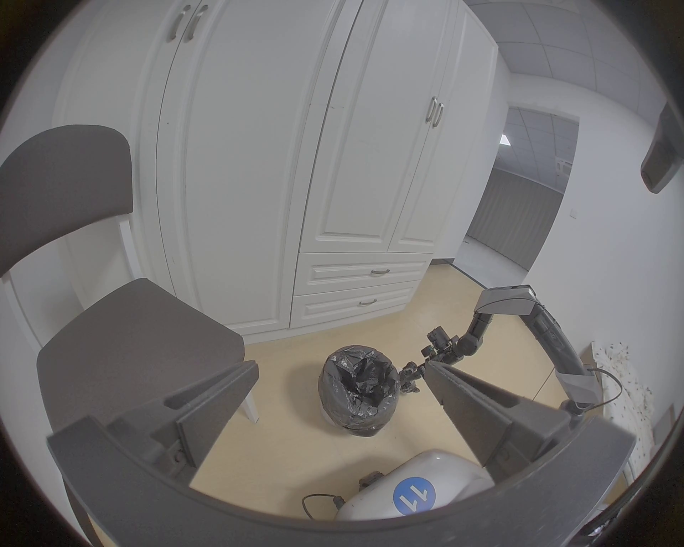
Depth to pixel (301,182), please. Depth: 472 millimeters.
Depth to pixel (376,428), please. Depth: 429 millimeters.
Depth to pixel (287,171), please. Depth: 438 millimeters.
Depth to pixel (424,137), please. Depth: 551 millimeters.
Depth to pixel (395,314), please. Depth: 1161 millimeters.
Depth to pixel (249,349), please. Depth: 711 millimeters.
